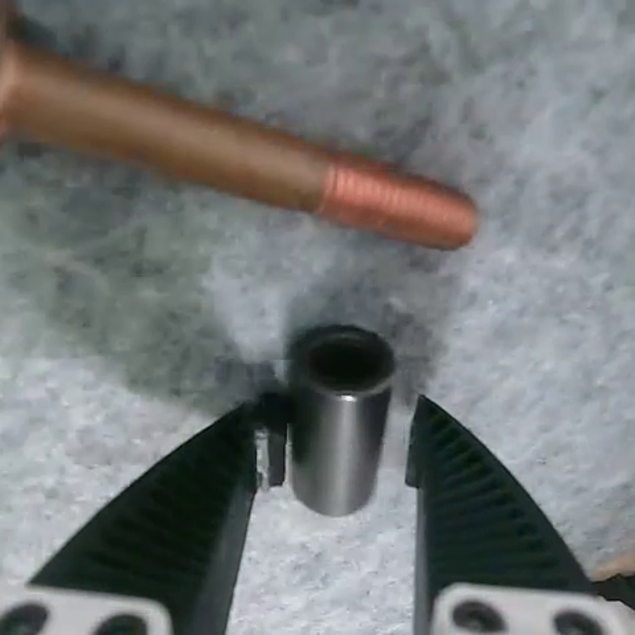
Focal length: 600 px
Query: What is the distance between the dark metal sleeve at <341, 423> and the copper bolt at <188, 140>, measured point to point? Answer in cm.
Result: 5.0 cm
